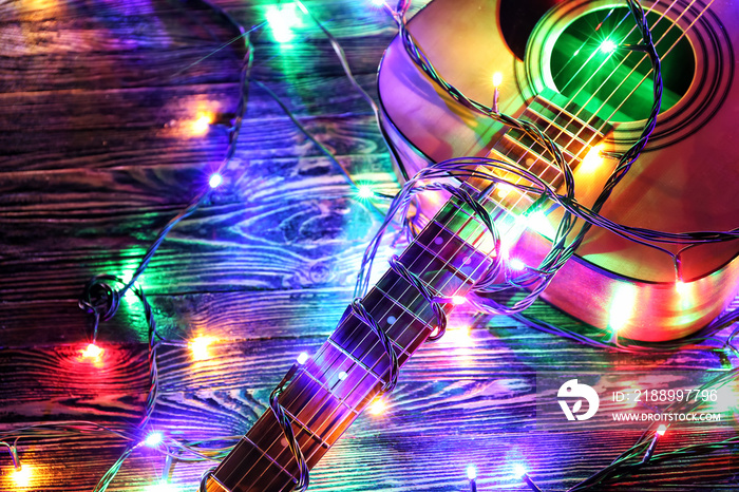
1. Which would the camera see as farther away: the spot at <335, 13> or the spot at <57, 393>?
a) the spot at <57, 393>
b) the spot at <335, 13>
b)
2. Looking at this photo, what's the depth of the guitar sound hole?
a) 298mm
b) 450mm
b)
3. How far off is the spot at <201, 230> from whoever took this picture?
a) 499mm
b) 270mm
a)
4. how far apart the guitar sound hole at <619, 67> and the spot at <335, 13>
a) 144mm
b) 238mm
b)
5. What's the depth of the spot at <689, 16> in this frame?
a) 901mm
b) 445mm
b)
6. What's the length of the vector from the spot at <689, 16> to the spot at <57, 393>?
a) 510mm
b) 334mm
a)
